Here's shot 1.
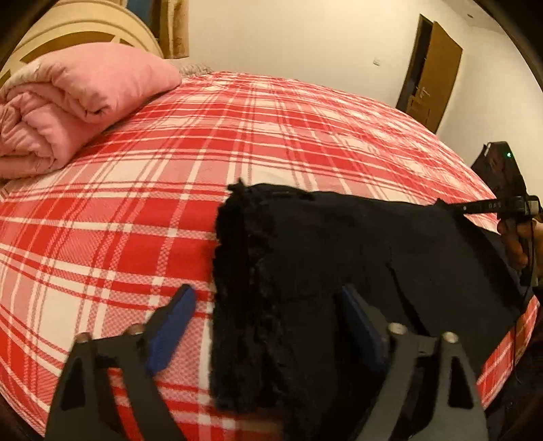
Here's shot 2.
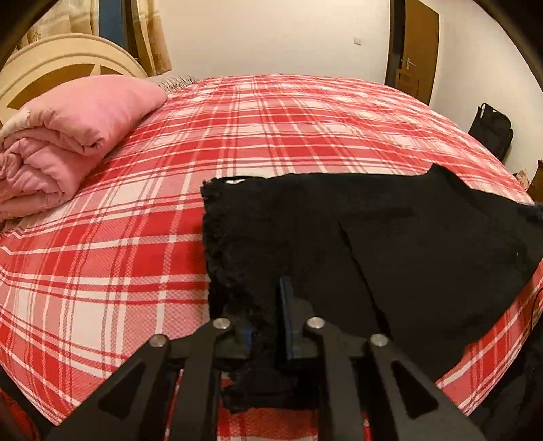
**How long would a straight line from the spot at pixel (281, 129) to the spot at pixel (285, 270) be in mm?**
292 mm

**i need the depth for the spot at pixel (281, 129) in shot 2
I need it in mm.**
330 mm from the camera.

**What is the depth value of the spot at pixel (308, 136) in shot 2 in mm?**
It's about 309 mm away.

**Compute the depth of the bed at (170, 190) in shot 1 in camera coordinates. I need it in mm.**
Roughly 170 mm.

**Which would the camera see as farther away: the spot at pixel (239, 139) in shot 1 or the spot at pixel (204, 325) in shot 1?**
I think the spot at pixel (239, 139) in shot 1.

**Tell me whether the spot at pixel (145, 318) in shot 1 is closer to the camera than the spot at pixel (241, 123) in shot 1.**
yes

